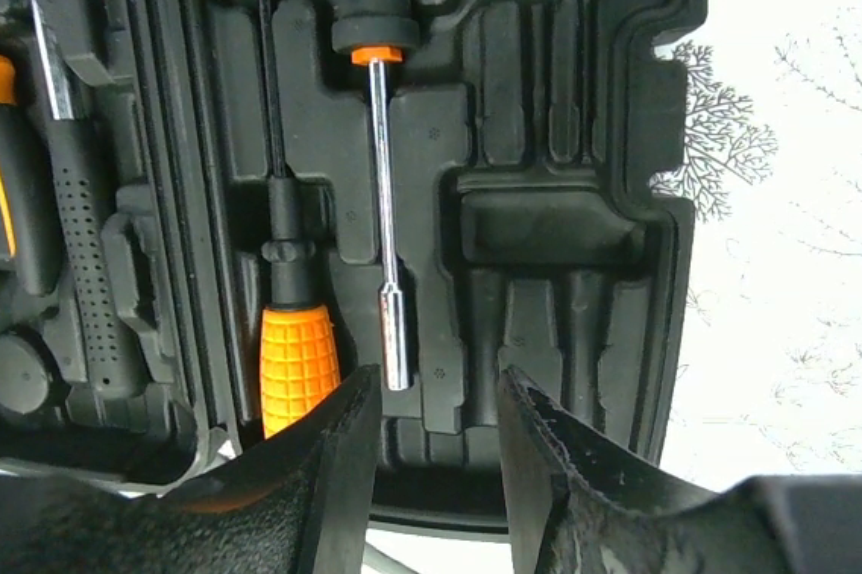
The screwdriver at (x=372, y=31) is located 3.7 inches from the end effector's fingertips.
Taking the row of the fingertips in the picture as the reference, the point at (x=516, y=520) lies below it.
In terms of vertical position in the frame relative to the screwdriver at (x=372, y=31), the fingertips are further down.
